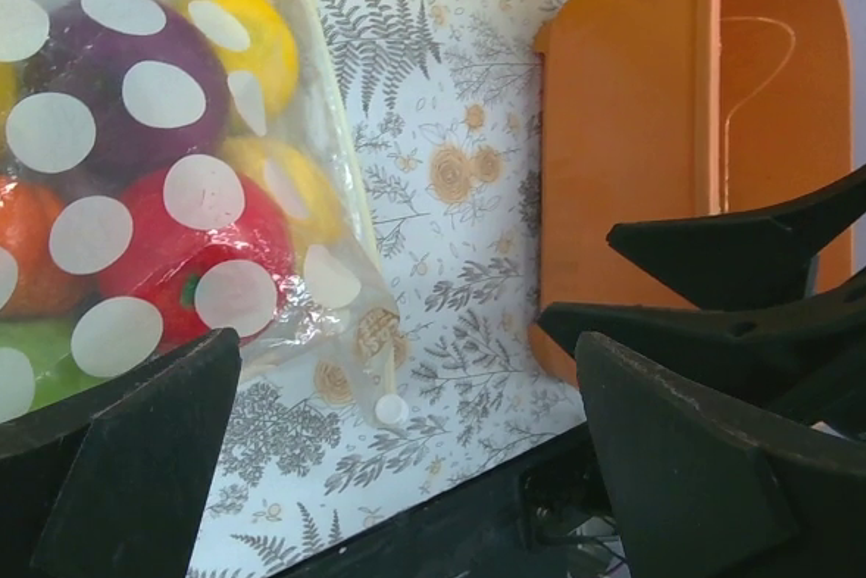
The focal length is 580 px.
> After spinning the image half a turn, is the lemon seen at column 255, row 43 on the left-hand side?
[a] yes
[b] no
[b] no
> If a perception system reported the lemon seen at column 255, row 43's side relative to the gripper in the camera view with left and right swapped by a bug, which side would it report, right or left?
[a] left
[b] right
[b] right
